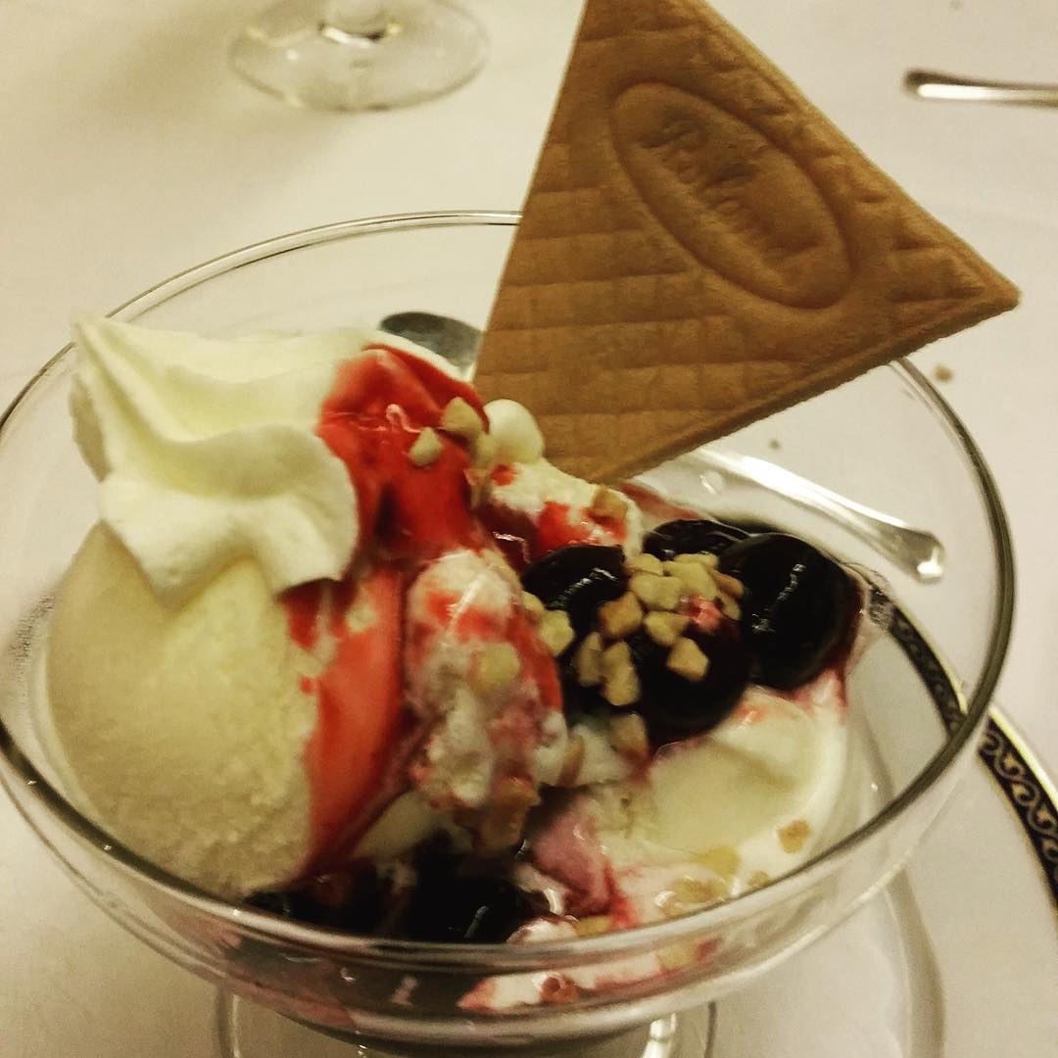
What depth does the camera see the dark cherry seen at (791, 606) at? 21.3 centimetres
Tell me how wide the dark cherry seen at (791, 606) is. 1.9 centimetres
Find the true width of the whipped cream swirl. 3.8 centimetres
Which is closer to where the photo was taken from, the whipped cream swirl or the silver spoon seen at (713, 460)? the whipped cream swirl
